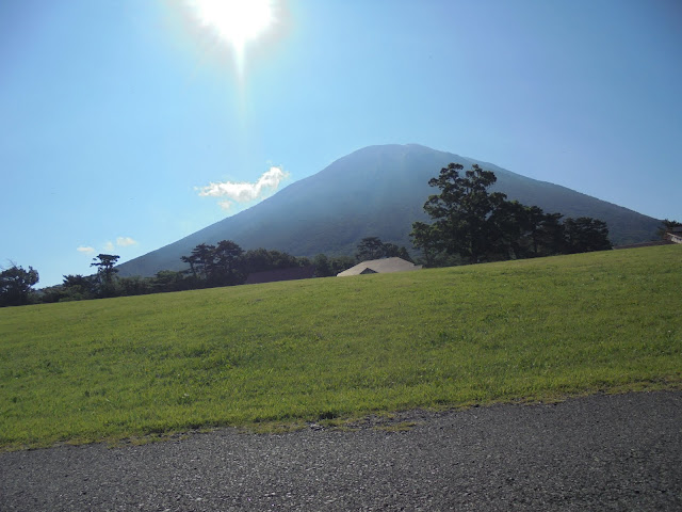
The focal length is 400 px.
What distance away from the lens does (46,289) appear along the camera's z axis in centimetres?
6556

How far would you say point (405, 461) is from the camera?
4605 millimetres

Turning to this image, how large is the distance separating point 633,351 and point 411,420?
576cm

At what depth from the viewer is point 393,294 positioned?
16.9 metres

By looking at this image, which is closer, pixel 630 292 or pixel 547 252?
pixel 630 292

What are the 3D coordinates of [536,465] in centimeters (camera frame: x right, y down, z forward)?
(208, 223, 425)

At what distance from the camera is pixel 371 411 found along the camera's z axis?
6.54m

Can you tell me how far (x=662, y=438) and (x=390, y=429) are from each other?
3189mm

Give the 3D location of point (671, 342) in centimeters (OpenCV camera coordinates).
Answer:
(723, 190, 872)

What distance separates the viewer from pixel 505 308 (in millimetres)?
12812

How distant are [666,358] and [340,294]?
1233 cm

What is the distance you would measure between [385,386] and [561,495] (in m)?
4.32

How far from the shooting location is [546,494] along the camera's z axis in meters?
3.74

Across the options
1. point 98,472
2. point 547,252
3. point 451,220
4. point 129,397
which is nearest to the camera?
point 98,472

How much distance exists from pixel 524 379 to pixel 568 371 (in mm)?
1001

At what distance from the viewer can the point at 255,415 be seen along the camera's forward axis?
6.73m

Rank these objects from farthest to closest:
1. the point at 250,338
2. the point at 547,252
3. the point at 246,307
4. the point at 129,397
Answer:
the point at 547,252 > the point at 246,307 > the point at 250,338 > the point at 129,397

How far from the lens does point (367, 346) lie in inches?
419

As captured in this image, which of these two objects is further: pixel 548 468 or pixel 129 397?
pixel 129 397

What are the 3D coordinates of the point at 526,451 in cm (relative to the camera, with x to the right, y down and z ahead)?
(213, 224, 456)

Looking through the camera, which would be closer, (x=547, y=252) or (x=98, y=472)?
(x=98, y=472)

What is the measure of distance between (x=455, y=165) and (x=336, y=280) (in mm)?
37387

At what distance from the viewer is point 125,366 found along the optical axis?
1103 cm
